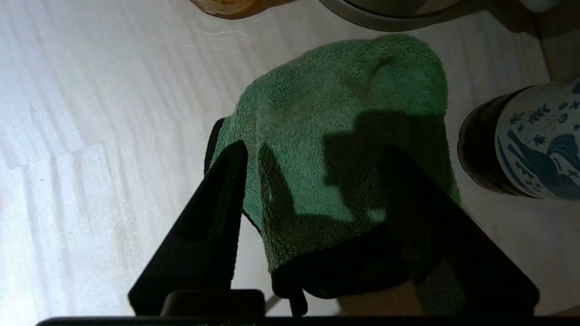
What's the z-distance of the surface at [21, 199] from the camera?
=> About 19.8 centimeters
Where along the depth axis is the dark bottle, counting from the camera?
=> About 13.8 centimeters
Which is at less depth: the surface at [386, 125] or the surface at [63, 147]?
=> The surface at [386, 125]
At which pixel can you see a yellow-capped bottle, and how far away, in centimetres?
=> I don't see a yellow-capped bottle.
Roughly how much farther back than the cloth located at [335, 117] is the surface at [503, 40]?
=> About 8.6 centimeters
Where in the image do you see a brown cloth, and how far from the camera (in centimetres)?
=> There isn't a brown cloth in this view.
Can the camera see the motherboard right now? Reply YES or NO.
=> NO
